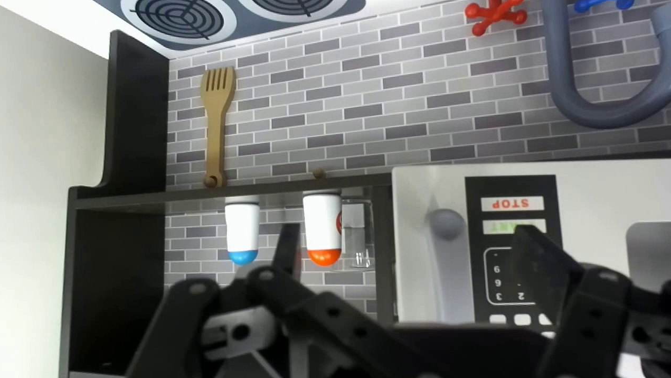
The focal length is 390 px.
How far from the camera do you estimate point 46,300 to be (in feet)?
1.467

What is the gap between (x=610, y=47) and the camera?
352 mm

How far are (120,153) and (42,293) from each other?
0.190 m

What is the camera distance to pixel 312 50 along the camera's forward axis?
0.436 meters

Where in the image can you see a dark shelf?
(272, 190)

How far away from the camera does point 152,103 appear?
473mm

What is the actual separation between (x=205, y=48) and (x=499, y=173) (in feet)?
1.312

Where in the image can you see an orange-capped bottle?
(322,223)

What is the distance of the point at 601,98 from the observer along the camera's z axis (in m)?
0.349

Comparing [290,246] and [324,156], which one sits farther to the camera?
[324,156]

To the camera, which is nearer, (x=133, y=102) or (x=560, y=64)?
(x=560, y=64)

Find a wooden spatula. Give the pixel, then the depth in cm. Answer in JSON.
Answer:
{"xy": [216, 120], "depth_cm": 45.4}

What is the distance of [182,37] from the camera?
1.483ft

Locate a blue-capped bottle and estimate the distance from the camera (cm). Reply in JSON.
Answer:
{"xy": [242, 228], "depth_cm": 36.3}

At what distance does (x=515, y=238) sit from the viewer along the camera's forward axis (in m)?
0.156

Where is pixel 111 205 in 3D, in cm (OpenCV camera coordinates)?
(-21.0, 1.5, 36.4)

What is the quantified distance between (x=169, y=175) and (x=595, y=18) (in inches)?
18.82

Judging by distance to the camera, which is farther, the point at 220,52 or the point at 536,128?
the point at 220,52

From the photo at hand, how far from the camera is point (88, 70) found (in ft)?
1.719

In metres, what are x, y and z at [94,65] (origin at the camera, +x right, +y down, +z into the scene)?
(-0.327, -0.168, 0.527)

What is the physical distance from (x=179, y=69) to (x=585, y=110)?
1.459ft
